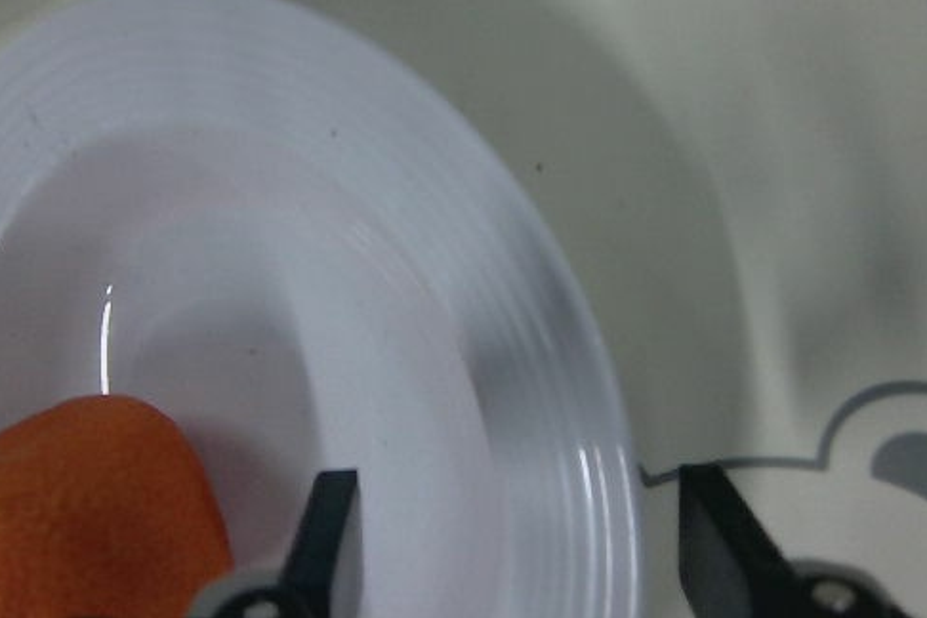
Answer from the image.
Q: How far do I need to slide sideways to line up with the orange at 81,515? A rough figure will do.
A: 9 centimetres left.
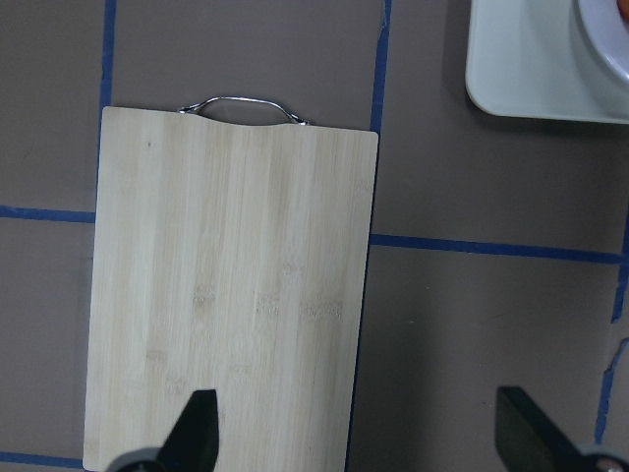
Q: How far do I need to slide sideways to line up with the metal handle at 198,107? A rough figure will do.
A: 12 centimetres left.
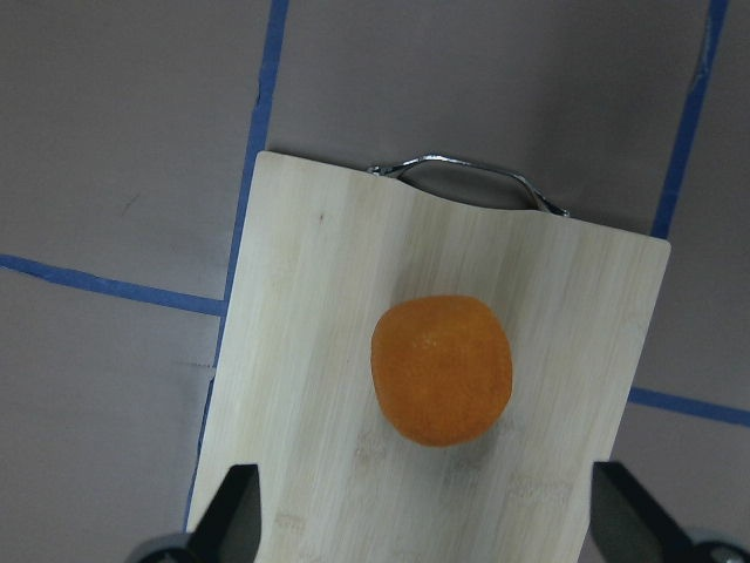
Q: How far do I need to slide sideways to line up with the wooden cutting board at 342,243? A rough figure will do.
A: 3 centimetres left.
